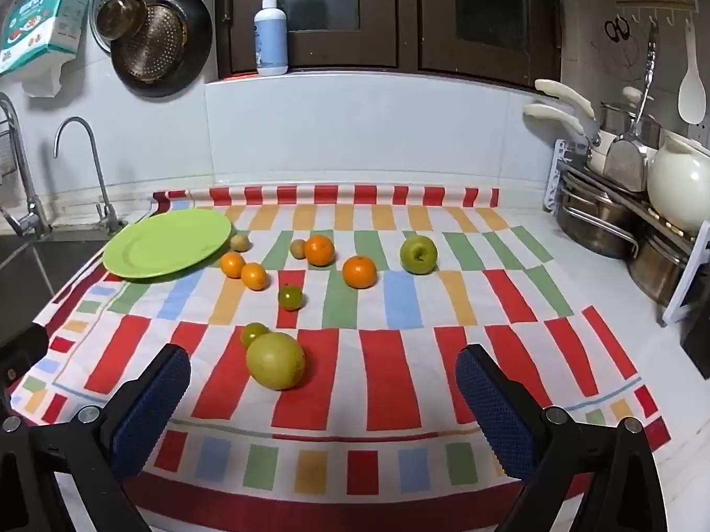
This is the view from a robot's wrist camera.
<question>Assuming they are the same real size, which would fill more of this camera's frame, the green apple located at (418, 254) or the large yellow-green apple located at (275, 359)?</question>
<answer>the large yellow-green apple</answer>
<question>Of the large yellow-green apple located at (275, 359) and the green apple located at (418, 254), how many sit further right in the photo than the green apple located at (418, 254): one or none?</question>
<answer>none</answer>
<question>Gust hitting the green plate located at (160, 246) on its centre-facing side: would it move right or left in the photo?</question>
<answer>left</answer>
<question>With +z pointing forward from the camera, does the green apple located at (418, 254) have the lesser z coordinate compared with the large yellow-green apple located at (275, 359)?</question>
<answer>no</answer>
